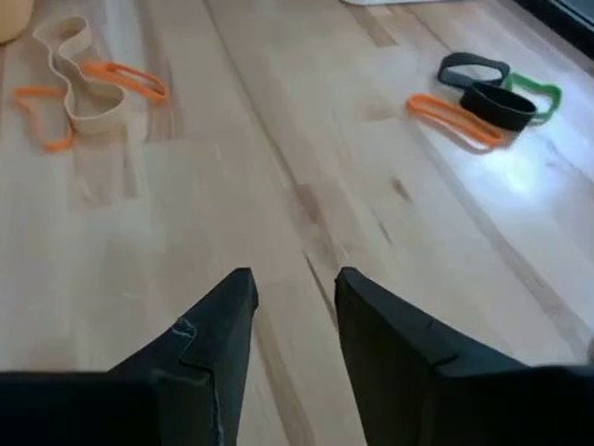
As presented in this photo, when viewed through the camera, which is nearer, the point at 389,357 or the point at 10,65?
the point at 389,357

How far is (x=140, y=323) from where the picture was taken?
203 millimetres

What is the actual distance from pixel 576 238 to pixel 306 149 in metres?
0.189

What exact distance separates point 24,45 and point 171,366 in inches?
15.44

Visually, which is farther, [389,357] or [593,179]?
[593,179]

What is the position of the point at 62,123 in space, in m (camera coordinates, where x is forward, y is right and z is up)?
(0.279, -0.172, 0.073)

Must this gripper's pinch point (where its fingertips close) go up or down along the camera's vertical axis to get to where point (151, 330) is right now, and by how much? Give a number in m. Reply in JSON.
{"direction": "down", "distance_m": 0.037}

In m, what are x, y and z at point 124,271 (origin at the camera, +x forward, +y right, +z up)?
(0.219, -0.098, -0.028)

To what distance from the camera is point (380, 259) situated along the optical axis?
0.811 ft

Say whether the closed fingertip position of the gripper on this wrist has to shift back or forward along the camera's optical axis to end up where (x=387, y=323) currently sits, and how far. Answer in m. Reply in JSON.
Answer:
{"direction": "back", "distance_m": 0.035}

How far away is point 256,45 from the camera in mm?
369

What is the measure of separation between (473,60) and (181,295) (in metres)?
0.316

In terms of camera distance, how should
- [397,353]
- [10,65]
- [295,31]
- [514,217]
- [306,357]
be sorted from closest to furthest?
[397,353], [306,357], [514,217], [10,65], [295,31]

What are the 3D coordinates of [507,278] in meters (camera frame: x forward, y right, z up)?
(0.252, 0.126, -0.033)

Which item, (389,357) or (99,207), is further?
(99,207)

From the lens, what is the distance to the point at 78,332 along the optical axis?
19.5cm

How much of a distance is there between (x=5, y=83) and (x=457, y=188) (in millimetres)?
355

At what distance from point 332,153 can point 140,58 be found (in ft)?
0.623

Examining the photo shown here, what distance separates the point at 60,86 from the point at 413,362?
340 millimetres

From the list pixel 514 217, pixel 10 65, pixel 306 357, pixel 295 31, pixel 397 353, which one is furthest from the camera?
pixel 295 31

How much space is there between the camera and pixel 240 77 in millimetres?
337

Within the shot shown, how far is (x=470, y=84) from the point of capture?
34.2 centimetres

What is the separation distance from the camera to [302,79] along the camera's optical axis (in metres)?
0.344

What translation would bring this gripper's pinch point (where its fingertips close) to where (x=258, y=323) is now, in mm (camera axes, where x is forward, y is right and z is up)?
(103, -22, -35)

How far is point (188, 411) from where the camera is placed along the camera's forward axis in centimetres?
4.1

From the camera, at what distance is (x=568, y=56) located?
16.48 inches

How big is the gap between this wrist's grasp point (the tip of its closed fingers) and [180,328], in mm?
46
